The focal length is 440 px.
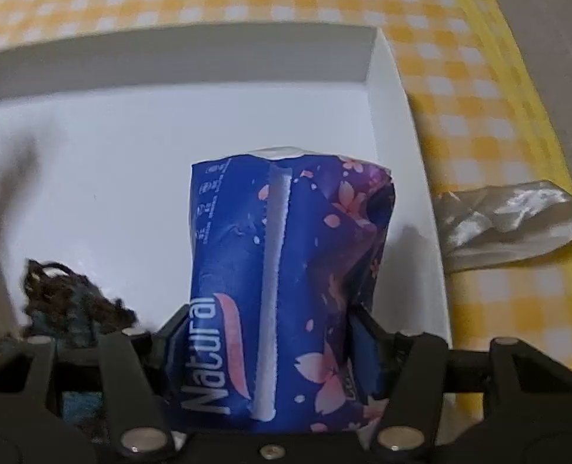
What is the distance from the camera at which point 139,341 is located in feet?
0.339

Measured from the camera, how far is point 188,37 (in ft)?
0.853

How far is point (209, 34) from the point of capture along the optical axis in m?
0.258

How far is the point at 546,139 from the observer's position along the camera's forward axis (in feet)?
0.926

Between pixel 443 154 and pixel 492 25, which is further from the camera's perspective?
pixel 492 25

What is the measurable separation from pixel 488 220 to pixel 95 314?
210 millimetres

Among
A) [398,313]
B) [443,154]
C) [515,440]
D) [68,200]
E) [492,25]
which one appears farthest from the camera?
[492,25]

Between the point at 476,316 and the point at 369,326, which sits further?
the point at 476,316

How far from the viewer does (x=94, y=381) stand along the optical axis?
0.093 meters

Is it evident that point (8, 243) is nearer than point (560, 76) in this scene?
Yes

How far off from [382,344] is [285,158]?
2.48 inches

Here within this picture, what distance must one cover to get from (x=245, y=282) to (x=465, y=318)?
15.3 cm

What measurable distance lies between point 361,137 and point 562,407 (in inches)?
9.01

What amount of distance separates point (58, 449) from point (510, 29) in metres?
0.434

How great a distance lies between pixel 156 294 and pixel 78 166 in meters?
0.105

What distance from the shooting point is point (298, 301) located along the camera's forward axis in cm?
12.0

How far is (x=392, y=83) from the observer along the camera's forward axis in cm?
23.9

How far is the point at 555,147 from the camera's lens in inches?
11.01

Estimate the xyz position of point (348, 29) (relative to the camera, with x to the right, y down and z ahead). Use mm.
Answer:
(40, -127, 255)

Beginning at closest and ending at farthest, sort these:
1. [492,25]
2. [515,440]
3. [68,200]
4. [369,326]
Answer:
[515,440] < [369,326] < [68,200] < [492,25]

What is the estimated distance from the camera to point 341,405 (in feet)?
0.383

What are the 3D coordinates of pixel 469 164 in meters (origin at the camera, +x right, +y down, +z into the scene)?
(0.121, -0.043, 0.269)

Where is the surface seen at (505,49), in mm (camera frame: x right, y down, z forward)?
(193, -156, 324)
